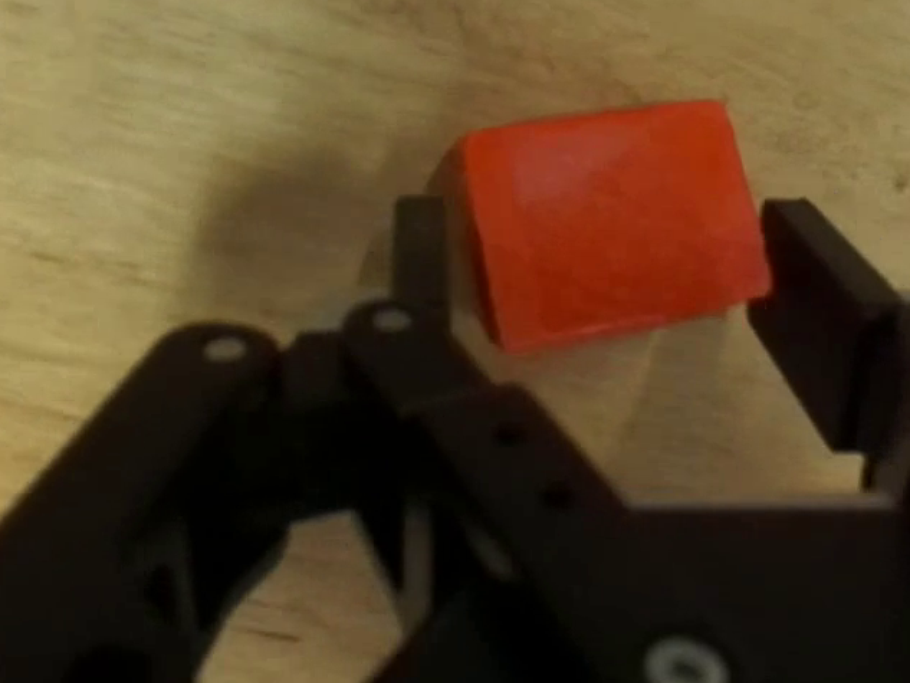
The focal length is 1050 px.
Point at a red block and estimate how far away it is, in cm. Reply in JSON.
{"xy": [614, 225], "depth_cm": 15.3}
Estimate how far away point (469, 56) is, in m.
0.171
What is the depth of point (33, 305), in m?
0.177
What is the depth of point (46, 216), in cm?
17.3
